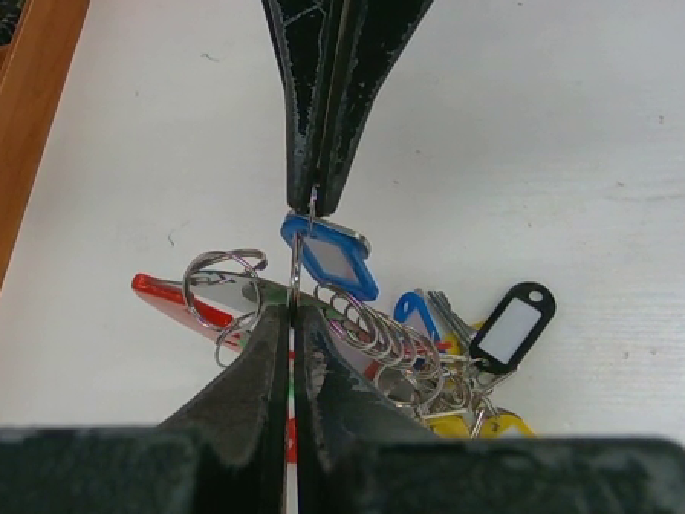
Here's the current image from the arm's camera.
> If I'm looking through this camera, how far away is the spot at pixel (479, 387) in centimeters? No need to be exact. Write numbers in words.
twenty-seven centimetres
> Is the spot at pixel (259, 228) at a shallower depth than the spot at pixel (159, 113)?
yes
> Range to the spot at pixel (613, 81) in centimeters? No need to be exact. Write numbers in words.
thirty-one centimetres
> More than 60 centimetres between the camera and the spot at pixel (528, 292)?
no
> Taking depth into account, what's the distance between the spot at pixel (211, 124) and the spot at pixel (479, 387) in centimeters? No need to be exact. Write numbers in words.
twenty-three centimetres
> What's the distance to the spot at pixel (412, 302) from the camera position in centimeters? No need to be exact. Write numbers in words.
twenty-eight centimetres
